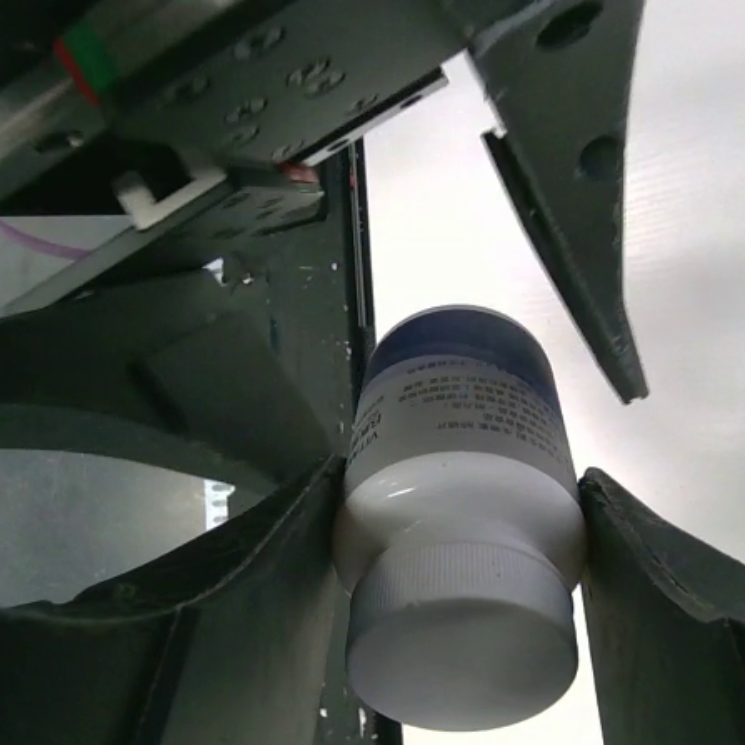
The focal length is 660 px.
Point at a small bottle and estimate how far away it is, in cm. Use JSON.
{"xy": [460, 524], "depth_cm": 11.0}
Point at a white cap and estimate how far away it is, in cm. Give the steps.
Pixel: (460, 632)
Endpoints: (349, 636), (574, 636)
Apparent size = 574 - 349 = 225 px
Real size ≈ 3.5 cm
Depth = focal length · real size / apparent size = 660 · 3.5 / 225 = 10.3 cm
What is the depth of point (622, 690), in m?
0.101
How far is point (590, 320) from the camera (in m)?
0.136
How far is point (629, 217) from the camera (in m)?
0.353
